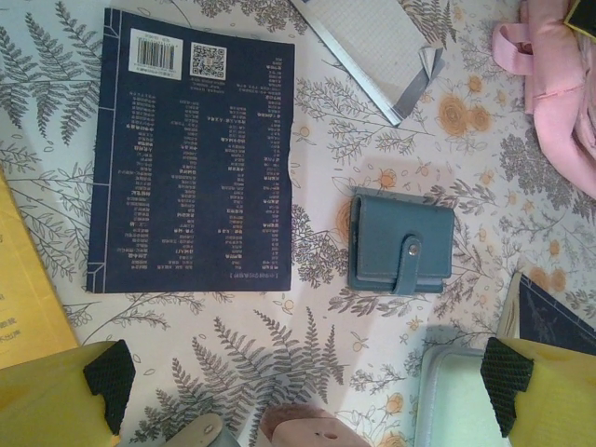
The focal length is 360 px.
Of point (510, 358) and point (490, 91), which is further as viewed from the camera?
point (490, 91)

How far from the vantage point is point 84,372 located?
0.249ft

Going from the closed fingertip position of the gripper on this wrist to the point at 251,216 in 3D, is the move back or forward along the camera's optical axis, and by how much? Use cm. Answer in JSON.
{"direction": "forward", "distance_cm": 16.2}

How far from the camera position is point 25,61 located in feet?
0.721

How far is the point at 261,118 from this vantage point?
0.865 feet

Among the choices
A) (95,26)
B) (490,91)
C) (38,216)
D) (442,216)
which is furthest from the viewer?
(490,91)

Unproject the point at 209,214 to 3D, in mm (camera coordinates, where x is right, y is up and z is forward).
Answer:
(-62, 6, 248)

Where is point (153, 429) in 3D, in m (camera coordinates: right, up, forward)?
(-0.096, -0.133, 0.233)

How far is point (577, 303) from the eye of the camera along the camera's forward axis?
45.0 centimetres

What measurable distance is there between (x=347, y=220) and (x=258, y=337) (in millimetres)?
121

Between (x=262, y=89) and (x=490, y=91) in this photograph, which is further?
(x=490, y=91)

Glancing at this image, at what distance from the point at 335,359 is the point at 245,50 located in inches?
9.83

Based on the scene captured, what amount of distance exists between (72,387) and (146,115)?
20.4 cm

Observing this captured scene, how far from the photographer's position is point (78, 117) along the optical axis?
0.229 metres

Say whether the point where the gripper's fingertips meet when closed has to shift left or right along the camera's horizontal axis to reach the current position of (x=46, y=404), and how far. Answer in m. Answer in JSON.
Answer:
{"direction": "left", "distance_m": 0.048}

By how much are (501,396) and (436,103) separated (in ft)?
1.118

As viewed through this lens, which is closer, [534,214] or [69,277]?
[69,277]

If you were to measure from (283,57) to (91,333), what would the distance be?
231 millimetres

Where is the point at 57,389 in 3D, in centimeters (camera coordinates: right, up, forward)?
(-4.6, -3.1, 6.8)

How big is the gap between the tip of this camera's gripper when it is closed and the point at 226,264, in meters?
0.164

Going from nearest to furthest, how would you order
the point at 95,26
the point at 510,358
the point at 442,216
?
1. the point at 510,358
2. the point at 95,26
3. the point at 442,216

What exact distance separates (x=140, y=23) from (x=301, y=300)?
228mm

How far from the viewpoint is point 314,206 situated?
0.981ft

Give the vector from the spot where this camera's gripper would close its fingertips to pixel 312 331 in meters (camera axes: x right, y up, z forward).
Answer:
(0.007, -0.051, 0.194)

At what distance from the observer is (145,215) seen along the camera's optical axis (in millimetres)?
233

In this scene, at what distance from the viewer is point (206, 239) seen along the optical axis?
0.806 ft

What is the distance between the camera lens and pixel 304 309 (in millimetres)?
287
